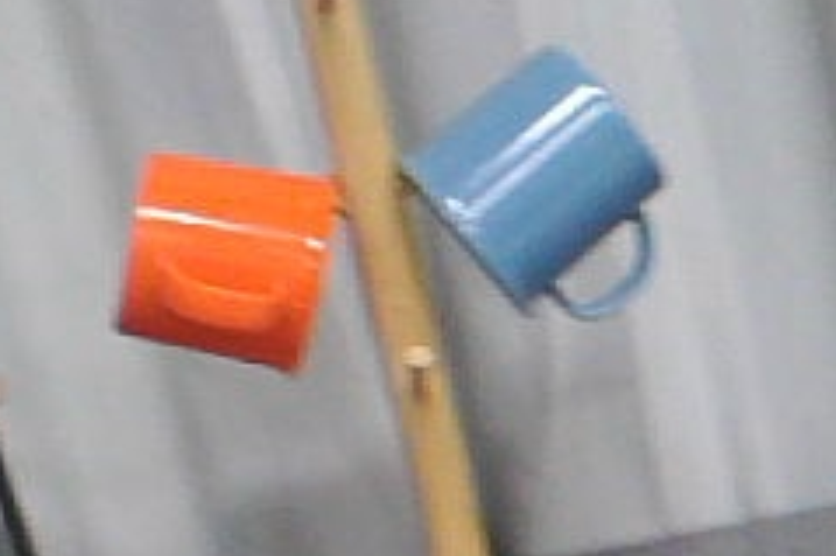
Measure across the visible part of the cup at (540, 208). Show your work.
Actual size ~ 6.9 cm
Edge pixels: (478, 260), (635, 132)
Size in the image = sqrt((635 - 478)**2 + (260 - 132)**2) = 203 px
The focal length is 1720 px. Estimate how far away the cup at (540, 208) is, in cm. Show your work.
Depth = focal length * actual size / size in the image = 1720 * 6.9 / 203 = 58.5 cm
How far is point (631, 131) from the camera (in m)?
0.59
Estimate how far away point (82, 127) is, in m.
0.78
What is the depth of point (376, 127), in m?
0.61
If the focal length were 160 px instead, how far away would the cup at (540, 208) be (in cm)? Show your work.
Depth = focal length * actual size / size in the image = 160 * 6.9 / 203 = 5.4 cm
